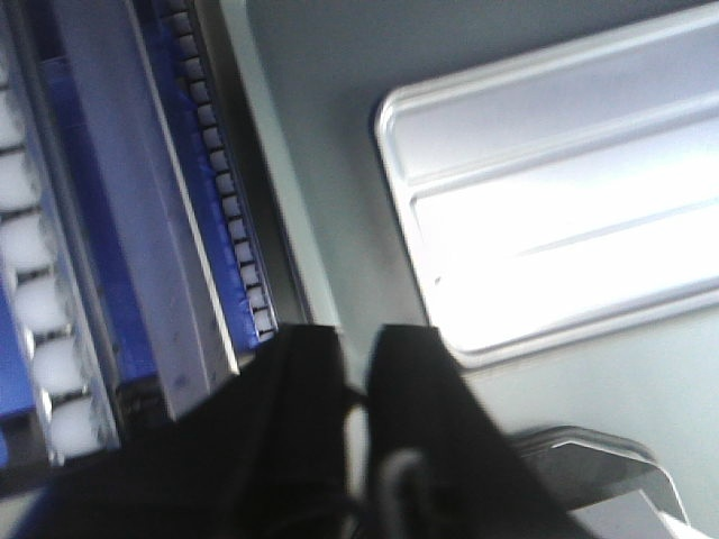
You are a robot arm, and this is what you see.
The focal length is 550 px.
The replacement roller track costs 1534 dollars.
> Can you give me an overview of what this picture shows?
A grey surface with a pale, round-cornered panel fills the right side, and rows of white rollers between metal rails run along the left. Dark, blurry gripper parts cover the bottom centre. Near the bottom right there is also a dark shape with a shiny, rounded edge.
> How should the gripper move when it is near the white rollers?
It should move slowly and keep clear of the rollers and rails so that nothing gets caught or knocked.
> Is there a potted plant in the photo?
No, there is no potted plant in view.
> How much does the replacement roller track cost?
1534 dollars
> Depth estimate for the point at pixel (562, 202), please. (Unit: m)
0.282m.
